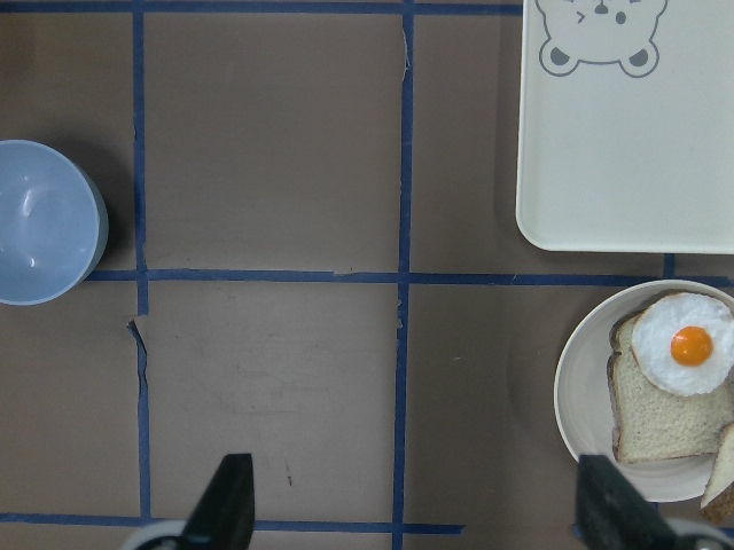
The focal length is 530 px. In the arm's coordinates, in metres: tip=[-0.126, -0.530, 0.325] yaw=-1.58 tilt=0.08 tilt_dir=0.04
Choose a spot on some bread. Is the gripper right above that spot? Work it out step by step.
Bread: at (661, 424)
Going straight down, the gripper lands at: (388, 328)
Offset right in the picture ≈ 0.240 m
Offset up in the picture ≈ -0.087 m
Picture right, in the arm's axes = (cos(yaw), sin(yaw)) = (cos(-1.58), sin(-1.58)) = (-0.009, -1.000)
Picture up, in the arm's axes = (-sin(yaw), cos(yaw)) = (1.000, -0.009)
Move = offset right · picture right + offset up · picture up = 0.240 · (-0.009, -1.000) + (-0.087) · (1.000, -0.009) = (-0.089, -0.239) m
Target = tip + move = (-0.126, -0.530) + (-0.089, -0.239) = (-0.215, -0.769) m
Length of the move = √((-0.089)² + (-0.239)²) = 0.255 m
Lined up (within 0.02 m)? 0.255 ≥ 0.02, so no
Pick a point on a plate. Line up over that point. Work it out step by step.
Plate: at (582, 401)
Going straight down, the gripper lands at: (388, 328)
Offset right in the picture ≈ 0.176 m
Offset up in the picture ≈ -0.069 m
Picture right, in the arm's axes = (cos(yaw), sin(yaw)) = (cos(-1.58), sin(-1.58)) = (-0.009, -1.000)
Picture up, in the arm's axes = (-sin(yaw), cos(yaw)) = (1.000, -0.009)
Move = offset right · picture right + offset up · picture up = 0.176 · (-0.009, -1.000) + (-0.069) · (1.000, -0.009) = (-0.071, -0.175) m
Target = tip + move = (-0.126, -0.530) + (-0.071, -0.175) = (-0.197, -0.705) m
Length of the move = √((-0.071)² + (-0.175)²) = 0.189 m
Lined up before the move (within 0.02 m)? 0.189 ≥ 0.02, so no
